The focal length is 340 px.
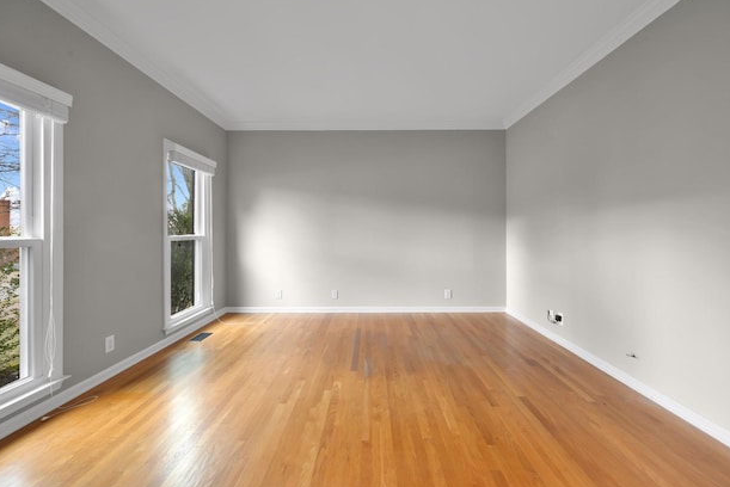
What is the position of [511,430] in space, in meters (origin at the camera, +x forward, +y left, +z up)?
(2.06, -0.89, -1.13)

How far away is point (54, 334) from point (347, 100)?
3518mm

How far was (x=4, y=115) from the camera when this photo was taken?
2.08 m

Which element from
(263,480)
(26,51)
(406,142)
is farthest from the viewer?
(406,142)

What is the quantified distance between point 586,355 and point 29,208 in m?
4.54

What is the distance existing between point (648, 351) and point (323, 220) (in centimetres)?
388

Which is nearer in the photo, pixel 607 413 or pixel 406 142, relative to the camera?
pixel 607 413

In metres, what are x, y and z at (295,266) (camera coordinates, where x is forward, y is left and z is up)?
(5.05, 1.03, -0.34)

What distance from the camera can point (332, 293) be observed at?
5.07m

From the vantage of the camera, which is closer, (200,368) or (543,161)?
(200,368)

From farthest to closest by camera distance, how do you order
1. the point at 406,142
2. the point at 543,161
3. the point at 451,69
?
the point at 406,142 > the point at 543,161 > the point at 451,69

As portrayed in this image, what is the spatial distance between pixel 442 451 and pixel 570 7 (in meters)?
3.10

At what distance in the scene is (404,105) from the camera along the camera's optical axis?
4.31 metres

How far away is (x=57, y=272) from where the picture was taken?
231 centimetres

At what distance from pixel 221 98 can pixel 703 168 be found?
4.55 m

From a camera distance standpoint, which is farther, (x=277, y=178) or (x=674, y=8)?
(x=277, y=178)

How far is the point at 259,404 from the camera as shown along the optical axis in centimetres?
241

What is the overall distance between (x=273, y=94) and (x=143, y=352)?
3.05m

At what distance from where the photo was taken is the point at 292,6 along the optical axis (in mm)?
2413

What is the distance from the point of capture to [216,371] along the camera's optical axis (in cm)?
297

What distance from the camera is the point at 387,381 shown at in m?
2.76

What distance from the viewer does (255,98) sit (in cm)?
411

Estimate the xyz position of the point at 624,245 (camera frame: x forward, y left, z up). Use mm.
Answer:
(2755, -2118, -13)
